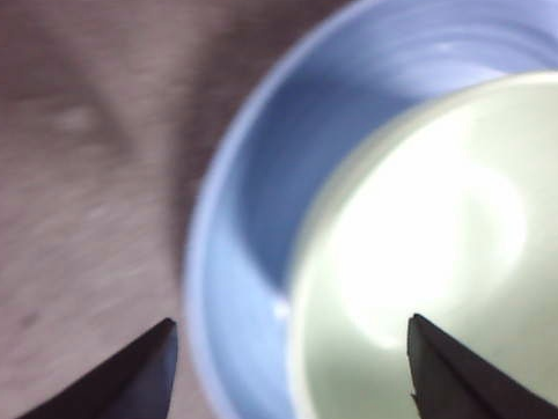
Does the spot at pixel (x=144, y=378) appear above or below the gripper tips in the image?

Below.

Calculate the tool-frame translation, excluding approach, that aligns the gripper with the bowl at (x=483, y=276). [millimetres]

Right 74 millimetres, down 29 millimetres.

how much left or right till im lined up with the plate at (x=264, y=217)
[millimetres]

Left 11 millimetres.

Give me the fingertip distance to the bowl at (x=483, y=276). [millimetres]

114 millimetres.

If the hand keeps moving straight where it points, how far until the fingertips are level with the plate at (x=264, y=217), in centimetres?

6.0 centimetres.

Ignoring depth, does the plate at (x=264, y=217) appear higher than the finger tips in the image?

Yes.

